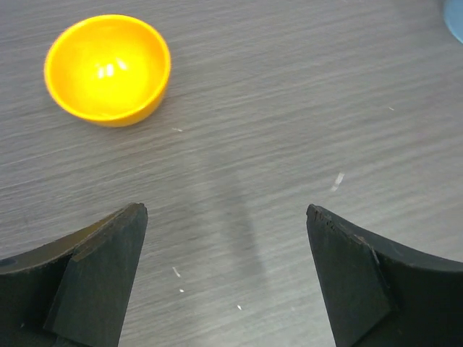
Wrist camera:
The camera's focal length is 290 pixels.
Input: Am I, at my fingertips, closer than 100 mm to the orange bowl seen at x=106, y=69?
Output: no
